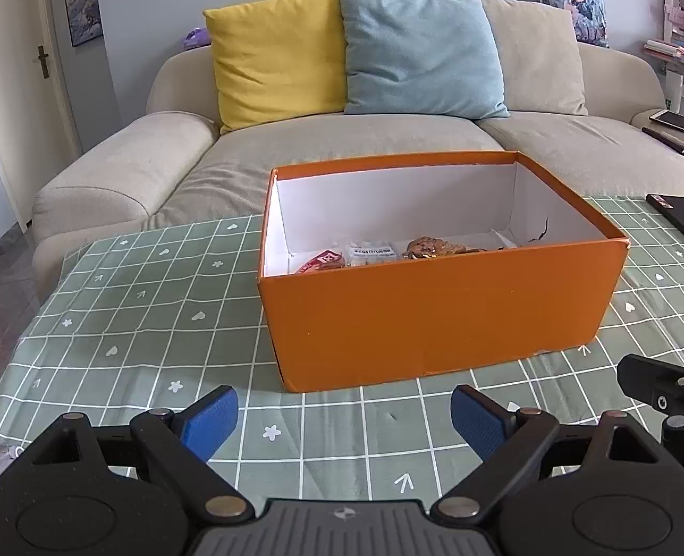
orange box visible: 1
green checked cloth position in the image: x=140, y=325
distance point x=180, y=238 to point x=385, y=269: 16.0 in
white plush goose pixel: not in frame
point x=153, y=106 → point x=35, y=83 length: 67.2 in
